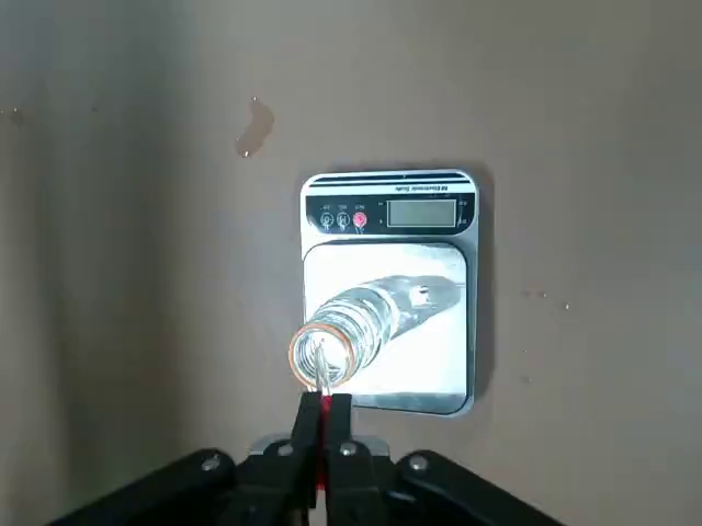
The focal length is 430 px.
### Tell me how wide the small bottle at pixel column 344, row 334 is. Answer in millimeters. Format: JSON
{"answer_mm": 48}

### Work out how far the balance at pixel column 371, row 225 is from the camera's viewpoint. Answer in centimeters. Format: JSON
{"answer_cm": 35.4}

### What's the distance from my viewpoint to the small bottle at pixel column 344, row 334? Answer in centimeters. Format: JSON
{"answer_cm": 25.7}

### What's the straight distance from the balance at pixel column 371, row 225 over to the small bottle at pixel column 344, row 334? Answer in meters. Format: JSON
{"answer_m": 0.124}

